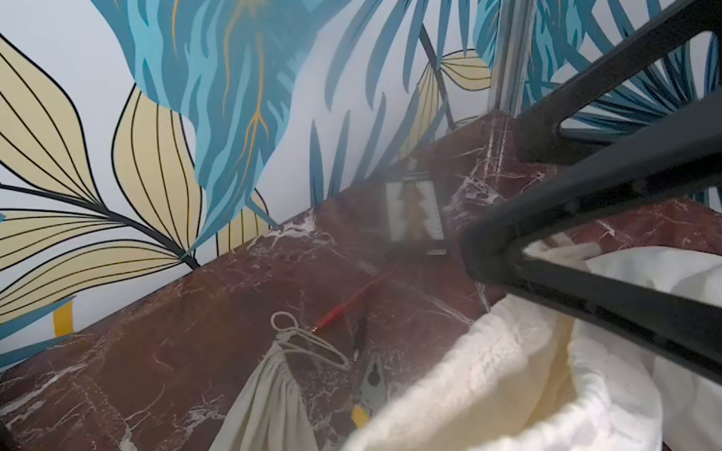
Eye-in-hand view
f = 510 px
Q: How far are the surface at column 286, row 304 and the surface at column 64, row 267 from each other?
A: around 22.4 cm
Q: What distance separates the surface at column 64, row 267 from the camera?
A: around 48.1 cm
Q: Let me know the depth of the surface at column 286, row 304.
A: around 52.8 cm
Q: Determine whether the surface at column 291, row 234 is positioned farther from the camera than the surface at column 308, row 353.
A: yes
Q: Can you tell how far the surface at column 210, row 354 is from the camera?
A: around 48.1 cm
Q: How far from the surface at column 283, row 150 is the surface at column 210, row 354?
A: around 24.4 cm
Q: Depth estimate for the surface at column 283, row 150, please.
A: around 60.8 cm
